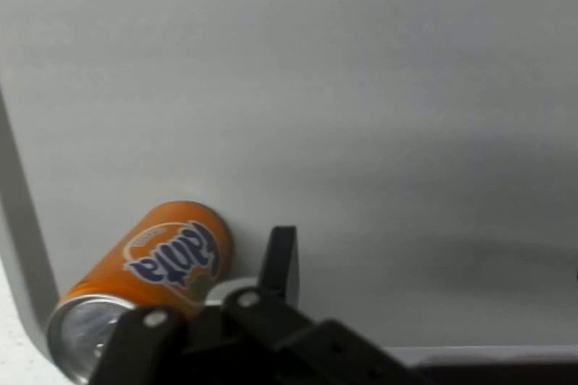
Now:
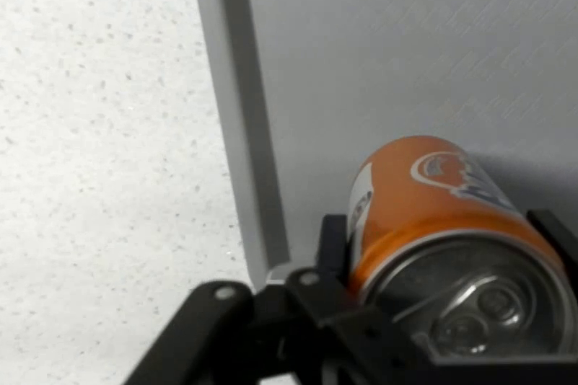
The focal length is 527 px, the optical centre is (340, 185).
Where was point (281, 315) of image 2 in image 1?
on the gripper
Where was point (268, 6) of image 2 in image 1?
[21, 115]
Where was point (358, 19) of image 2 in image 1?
[94, 129]
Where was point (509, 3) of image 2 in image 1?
[212, 126]
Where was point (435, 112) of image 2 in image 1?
[164, 204]
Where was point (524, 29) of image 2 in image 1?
[227, 146]
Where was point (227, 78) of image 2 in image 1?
out of view
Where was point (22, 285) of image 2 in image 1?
out of view
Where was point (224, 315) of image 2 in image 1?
on the gripper
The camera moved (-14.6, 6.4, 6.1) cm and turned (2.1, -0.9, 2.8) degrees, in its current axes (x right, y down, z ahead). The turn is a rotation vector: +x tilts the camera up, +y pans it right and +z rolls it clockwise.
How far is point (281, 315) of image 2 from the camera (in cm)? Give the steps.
Same point in image 1: it moves with the camera, so can't triangulate
Depth by eye: about 11.6 cm
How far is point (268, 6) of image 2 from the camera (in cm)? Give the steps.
Same point in image 1: (21, 115)
Lens distortion: small
With the camera's turn undone = (21, 115) rotated by (-2.1, 0.9, -2.8) degrees = (31, 150)
Disparity in x = 31 - 268 = -237 px
Pixels from centre = 31 - 340 = -309 px
Depth = (focal length * move right - pixels from centre * move ahead) / disparity = (527 * (-14.6) - (-309) * 6.1) / (-237) = (-7694.2 - (-1884.9)) / (-237) = -5809.3 / (-237) = 24.5 cm
